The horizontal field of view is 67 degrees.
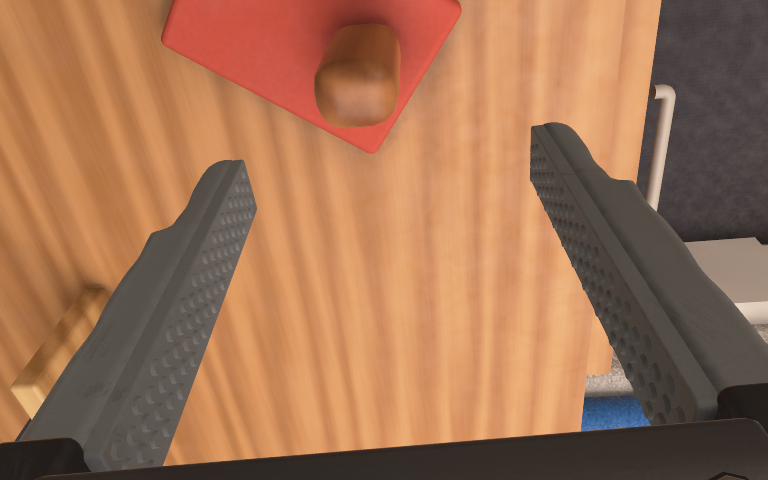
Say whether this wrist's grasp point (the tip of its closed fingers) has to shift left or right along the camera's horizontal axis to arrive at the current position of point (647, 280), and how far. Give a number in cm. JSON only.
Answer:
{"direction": "right", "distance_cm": 4.3}

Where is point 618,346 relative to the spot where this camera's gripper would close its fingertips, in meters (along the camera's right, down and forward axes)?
(0.041, 0.040, -0.064)

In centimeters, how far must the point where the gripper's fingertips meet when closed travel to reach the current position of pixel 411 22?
36.1

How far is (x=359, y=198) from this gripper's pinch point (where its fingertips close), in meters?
0.453

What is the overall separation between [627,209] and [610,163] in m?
0.600

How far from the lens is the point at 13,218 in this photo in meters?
0.652

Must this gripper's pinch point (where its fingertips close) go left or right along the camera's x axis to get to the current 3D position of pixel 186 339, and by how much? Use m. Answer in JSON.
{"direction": "left", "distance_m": 0.040}

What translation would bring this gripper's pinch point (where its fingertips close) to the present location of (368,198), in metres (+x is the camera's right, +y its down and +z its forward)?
(-0.018, -0.024, 0.451)

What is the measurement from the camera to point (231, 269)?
144mm

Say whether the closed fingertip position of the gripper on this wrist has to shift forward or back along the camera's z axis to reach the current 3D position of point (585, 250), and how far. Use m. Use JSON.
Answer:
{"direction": "back", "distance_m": 0.050}

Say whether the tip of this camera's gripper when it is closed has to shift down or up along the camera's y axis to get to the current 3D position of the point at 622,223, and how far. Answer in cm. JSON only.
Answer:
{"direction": "down", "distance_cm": 1.7}

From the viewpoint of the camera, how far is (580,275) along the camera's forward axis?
12.5 centimetres

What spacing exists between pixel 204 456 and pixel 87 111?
55.8cm

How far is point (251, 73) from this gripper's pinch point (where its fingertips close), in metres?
0.393

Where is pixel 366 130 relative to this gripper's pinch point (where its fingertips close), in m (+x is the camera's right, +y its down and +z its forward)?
(-0.018, -0.083, 0.377)

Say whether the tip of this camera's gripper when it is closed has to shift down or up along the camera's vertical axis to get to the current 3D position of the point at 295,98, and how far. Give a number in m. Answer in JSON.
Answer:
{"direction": "up", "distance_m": 0.109}

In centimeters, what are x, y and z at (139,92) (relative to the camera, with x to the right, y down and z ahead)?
(-23.9, -14.4, 56.2)

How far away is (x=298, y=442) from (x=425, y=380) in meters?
0.232

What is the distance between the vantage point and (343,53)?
406 millimetres

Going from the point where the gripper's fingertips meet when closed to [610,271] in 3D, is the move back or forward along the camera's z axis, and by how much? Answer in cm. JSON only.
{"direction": "back", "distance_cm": 6.2}
